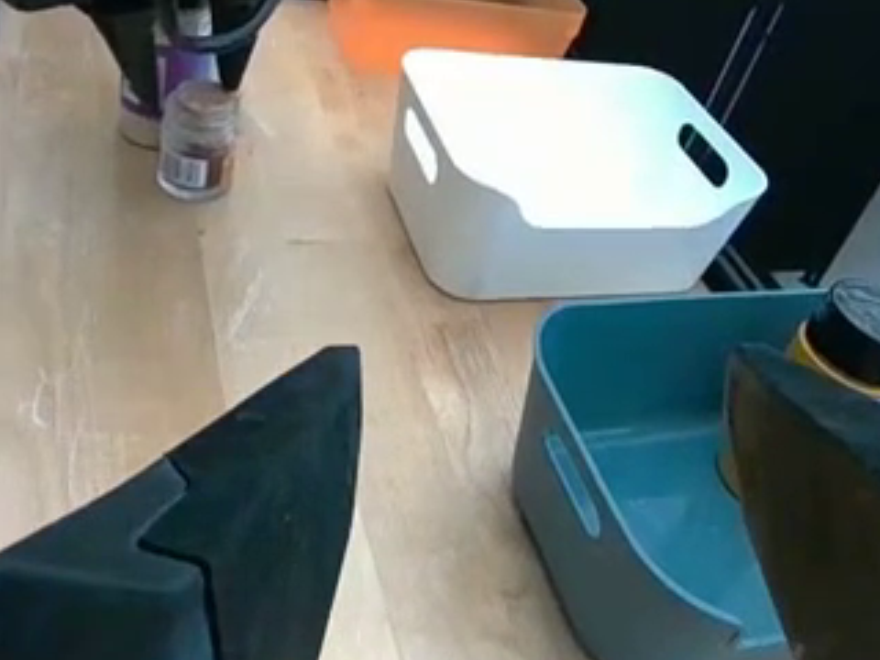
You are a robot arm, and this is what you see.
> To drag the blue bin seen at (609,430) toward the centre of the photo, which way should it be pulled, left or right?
left
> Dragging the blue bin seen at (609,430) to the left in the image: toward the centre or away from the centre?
toward the centre
